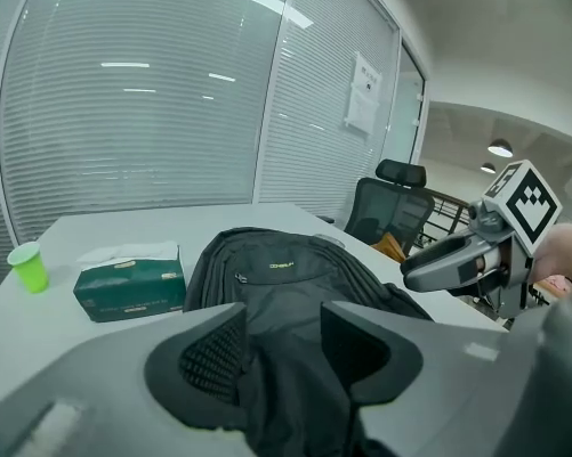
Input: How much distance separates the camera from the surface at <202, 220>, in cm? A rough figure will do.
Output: 52 centimetres.
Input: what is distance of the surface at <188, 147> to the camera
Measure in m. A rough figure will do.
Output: 0.53 metres.
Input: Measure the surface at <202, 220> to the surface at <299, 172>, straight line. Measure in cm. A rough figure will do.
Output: 56 centimetres.
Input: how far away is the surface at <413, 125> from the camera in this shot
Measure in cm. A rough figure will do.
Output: 165 centimetres.
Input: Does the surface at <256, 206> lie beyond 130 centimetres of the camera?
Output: No.
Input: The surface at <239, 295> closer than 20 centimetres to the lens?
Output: No.
